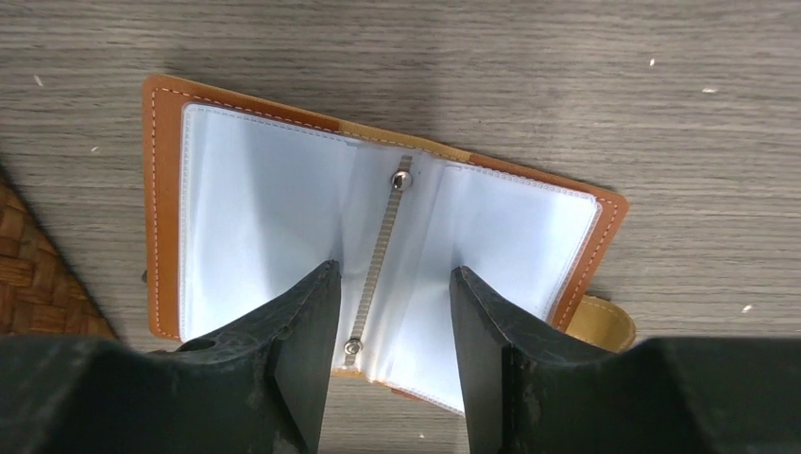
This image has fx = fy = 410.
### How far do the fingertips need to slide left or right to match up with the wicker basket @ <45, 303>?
Left: 12.3 centimeters.

